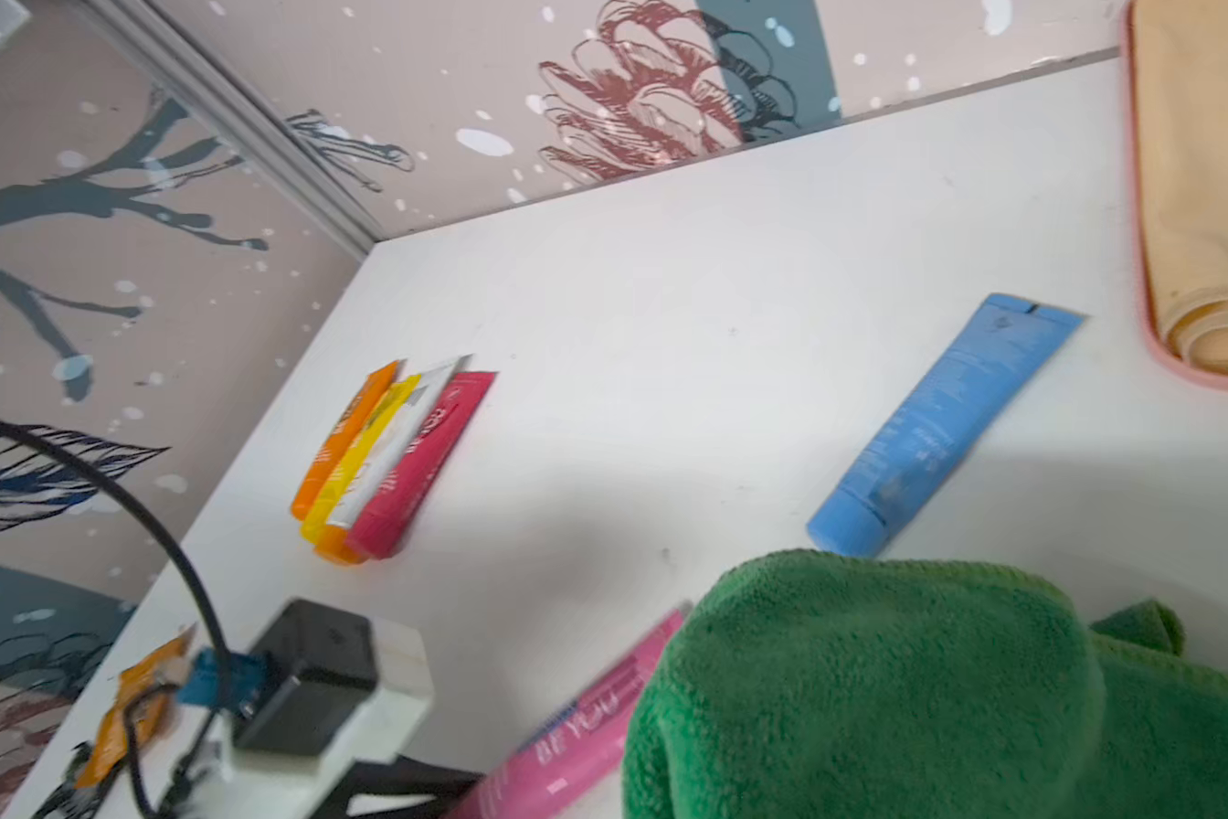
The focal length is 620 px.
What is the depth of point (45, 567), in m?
0.573
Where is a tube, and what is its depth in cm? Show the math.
Pixel: (573, 750)
Edge pixels: (551, 717), (605, 777)
Apparent size = √((605 − 551)² + (777 − 717)²) = 81 px
Real size ≈ 3.3 cm
Depth = focal length × real size / apparent size = 620 × 3.3 / 81 = 25.3 cm
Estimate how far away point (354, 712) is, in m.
0.183
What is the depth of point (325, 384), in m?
0.623
